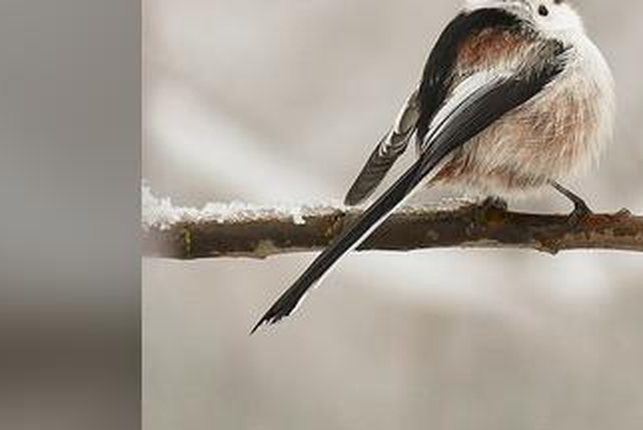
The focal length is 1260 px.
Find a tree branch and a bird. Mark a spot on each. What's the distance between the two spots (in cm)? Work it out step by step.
Tree branch: pixel (468, 233), depth ~ 38.5 cm
Bird: pixel (488, 115), depth ~ 38.6 cm
Offset in the image plane ~ 3.6 cm
Depth offset = 38.6 - 38.5 = 0.1 cm
Total distance = sqrt(offset in the image plane**2 + depth offset**2) = sqrt(3.6**2 + 0.1**2) = 3.6 cm
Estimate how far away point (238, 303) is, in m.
0.384
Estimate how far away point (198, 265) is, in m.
0.382
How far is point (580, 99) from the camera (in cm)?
38.7
